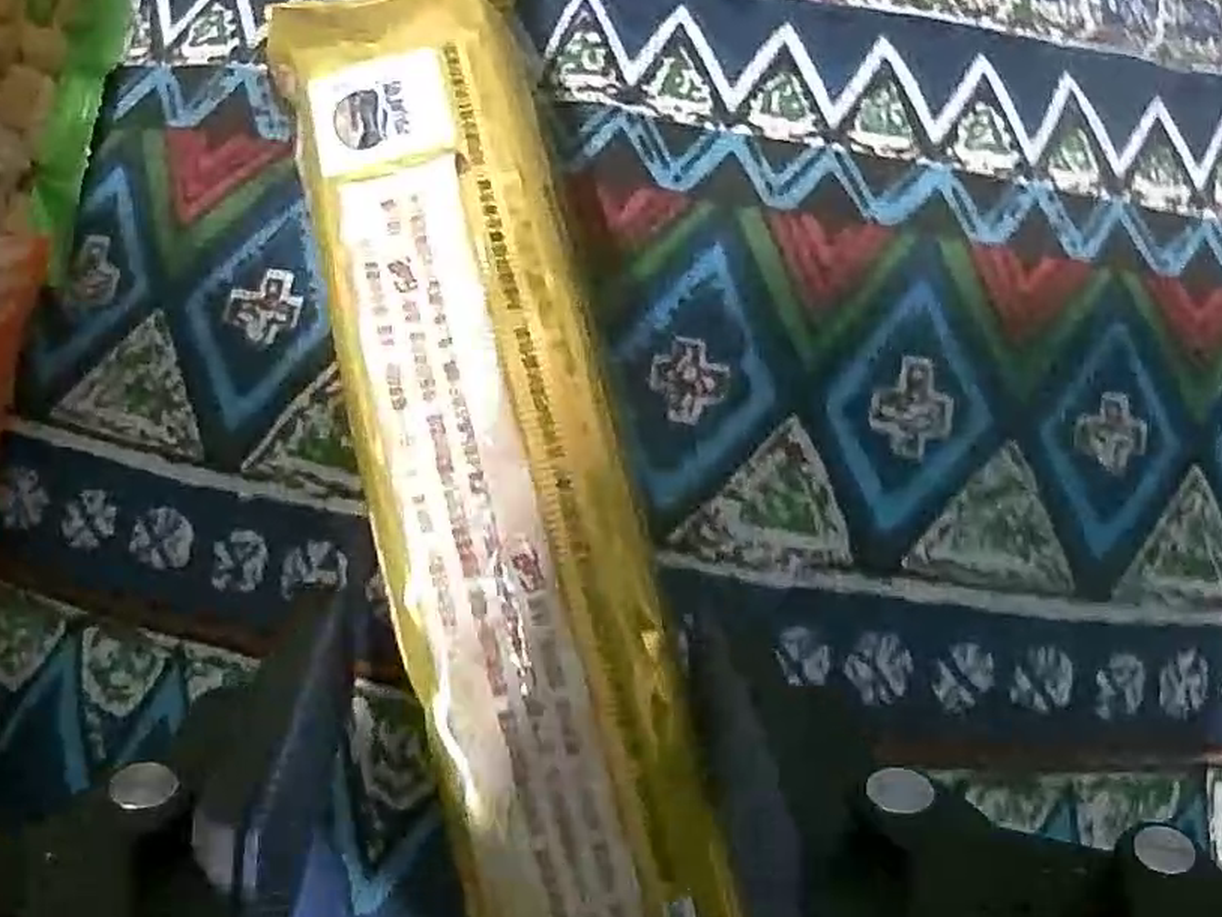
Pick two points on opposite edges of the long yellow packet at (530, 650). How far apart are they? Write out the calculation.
True span ≈ 3.1 cm
Opposite edges: (412, 680), (664, 618)
Span in the image = √((664 − 412)² + (680 − 618)²) = 260 px
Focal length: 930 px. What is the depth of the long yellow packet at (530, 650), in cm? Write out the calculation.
Depth = focal length × true span ÷ span in the image = 930 × 3.1 ÷ 260 = 11.1 cm
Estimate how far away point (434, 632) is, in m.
0.107
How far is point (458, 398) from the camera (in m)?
0.114
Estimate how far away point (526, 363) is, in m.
0.114
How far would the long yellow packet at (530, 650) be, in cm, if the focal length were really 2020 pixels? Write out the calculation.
Depth = focal length × true span ÷ span in the image = 2020 × 3.1 ÷ 260 = 24.1 cm
